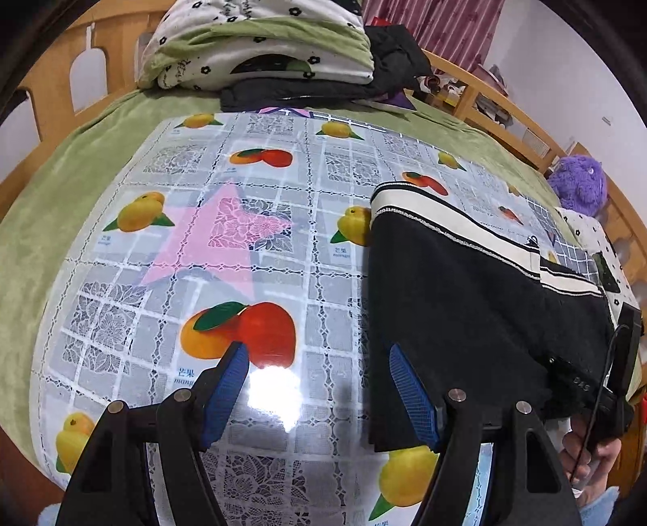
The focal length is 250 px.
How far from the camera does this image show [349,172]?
312 mm

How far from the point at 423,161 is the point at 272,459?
1.595 ft

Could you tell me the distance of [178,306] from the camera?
168 millimetres

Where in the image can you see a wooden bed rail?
(522, 117)

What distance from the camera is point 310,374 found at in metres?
0.164

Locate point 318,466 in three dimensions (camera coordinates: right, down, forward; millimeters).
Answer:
(0, 120, 129)

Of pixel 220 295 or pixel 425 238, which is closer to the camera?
pixel 220 295

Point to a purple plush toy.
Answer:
(578, 182)

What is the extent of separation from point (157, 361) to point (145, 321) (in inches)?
1.36

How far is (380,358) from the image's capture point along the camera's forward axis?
6.54 inches

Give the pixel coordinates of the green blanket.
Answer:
[60,194]

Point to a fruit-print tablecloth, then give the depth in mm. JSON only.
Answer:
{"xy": [226, 259], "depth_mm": 201}

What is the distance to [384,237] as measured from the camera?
22.2cm

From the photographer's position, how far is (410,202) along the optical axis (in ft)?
0.801

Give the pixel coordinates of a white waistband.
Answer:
(457,219)

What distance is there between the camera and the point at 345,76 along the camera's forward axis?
43.4cm

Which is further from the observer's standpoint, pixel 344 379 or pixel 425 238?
pixel 425 238

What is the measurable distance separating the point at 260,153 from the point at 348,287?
0.744 feet

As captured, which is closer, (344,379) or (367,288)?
(344,379)

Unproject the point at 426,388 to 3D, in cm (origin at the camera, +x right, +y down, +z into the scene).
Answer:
(3.9, 3.9, 7.8)

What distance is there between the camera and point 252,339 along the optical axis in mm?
169

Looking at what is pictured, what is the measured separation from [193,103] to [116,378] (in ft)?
1.846
